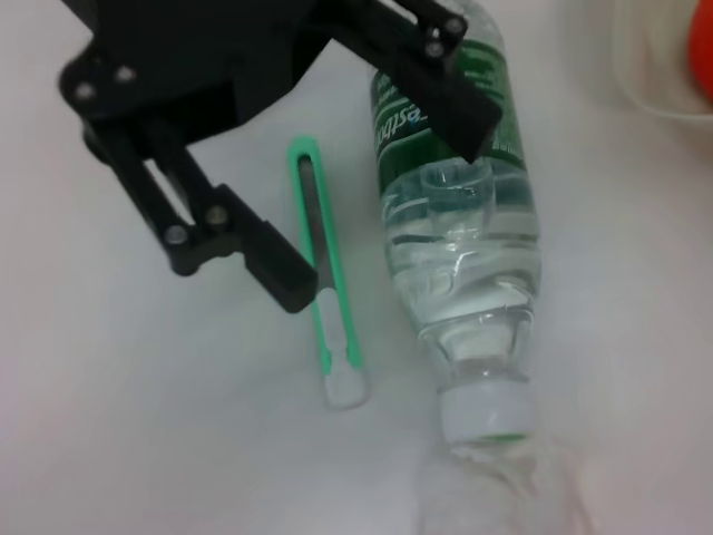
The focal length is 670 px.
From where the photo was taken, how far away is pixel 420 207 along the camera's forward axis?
24.4 cm

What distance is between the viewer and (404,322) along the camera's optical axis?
28.5 centimetres

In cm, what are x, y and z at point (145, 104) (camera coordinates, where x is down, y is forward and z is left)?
(-3.6, 15.0, 4.8)

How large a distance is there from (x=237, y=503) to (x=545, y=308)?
0.146 m

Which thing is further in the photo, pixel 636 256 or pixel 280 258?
pixel 636 256

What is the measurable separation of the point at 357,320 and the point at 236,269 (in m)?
0.060

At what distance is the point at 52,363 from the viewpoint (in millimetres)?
292

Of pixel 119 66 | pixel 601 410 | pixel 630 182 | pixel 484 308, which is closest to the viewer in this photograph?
pixel 119 66

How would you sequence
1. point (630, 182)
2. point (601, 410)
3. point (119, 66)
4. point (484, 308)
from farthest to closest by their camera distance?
1. point (630, 182)
2. point (601, 410)
3. point (484, 308)
4. point (119, 66)

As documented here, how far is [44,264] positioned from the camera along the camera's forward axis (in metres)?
0.311

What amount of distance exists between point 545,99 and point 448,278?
0.131m

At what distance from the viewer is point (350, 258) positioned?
0.980 ft

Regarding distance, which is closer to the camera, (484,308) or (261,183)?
(484,308)

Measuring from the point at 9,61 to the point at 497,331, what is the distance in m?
0.298

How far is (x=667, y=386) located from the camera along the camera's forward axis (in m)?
0.265

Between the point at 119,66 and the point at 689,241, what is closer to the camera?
the point at 119,66

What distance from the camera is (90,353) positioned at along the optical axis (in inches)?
11.50

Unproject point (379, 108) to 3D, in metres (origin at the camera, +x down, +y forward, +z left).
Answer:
(-0.064, 0.268, -0.006)

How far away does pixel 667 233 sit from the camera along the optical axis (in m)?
0.289

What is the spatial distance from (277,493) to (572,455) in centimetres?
11.3

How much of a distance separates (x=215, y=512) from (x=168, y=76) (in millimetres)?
177

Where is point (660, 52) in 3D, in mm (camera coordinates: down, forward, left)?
(-99, 310, -135)

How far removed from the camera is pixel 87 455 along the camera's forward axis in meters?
0.275
